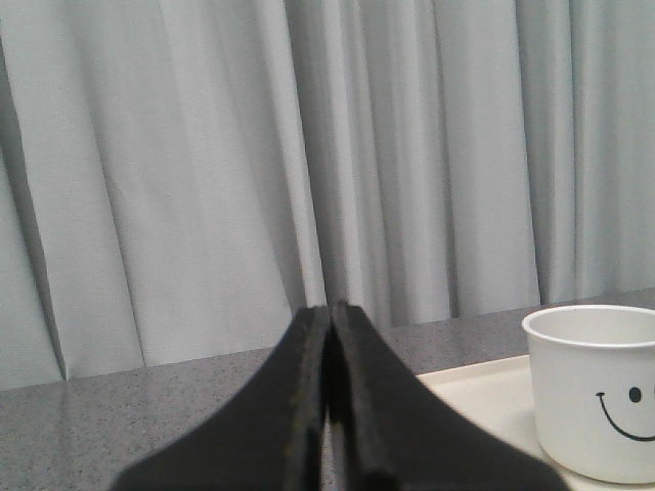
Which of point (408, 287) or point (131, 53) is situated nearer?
point (131, 53)

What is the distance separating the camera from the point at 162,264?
0.625m

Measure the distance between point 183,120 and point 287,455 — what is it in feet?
1.954

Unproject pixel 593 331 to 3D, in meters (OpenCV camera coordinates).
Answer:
(0.200, 0.083, 0.382)

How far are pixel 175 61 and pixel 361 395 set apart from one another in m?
0.596

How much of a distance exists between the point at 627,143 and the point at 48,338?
2.824ft

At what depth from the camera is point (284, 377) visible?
0.084 meters

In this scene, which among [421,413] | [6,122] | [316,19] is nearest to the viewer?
[421,413]

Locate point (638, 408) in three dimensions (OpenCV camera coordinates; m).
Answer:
(0.181, 0.108, 0.295)

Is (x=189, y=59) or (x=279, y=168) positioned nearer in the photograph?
(x=189, y=59)

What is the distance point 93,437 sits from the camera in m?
0.442

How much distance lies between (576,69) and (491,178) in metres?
0.205

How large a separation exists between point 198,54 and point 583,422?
0.535m

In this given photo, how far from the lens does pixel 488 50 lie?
0.688 metres

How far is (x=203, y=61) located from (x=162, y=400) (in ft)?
1.258

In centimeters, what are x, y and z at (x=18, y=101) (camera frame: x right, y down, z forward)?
(-34.0, -13.3, 55.6)

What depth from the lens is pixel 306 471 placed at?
0.067 metres

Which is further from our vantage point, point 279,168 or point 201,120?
point 279,168

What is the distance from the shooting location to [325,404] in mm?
105

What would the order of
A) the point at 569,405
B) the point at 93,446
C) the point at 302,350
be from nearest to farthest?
the point at 302,350, the point at 569,405, the point at 93,446

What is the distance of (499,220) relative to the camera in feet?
2.334

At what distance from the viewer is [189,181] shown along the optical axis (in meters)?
0.620

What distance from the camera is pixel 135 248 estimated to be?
24.33 inches
